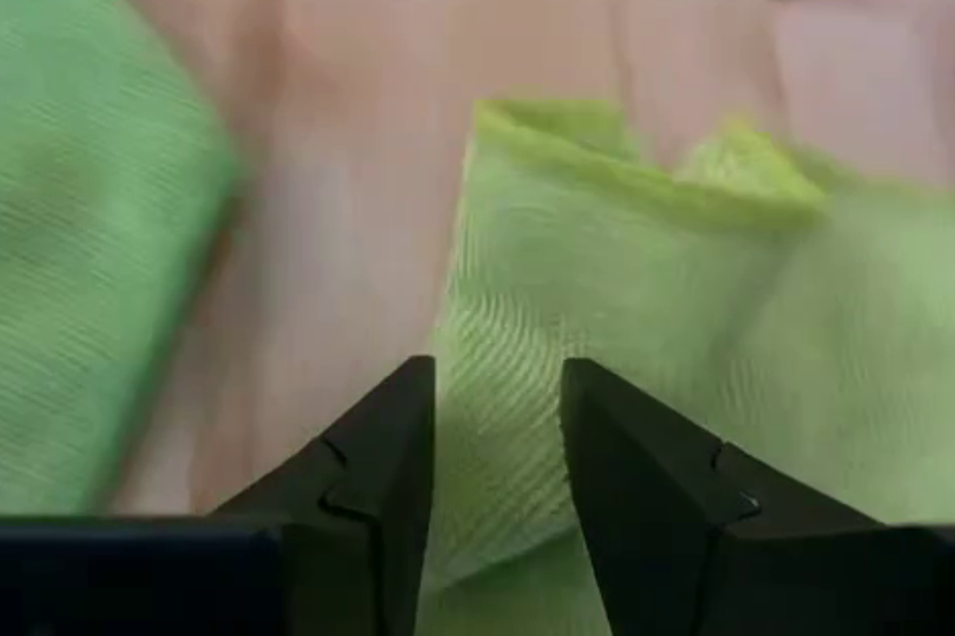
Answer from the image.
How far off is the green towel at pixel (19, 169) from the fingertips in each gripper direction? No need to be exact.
left by 3 inches / up by 1 inch / forward by 1 inch

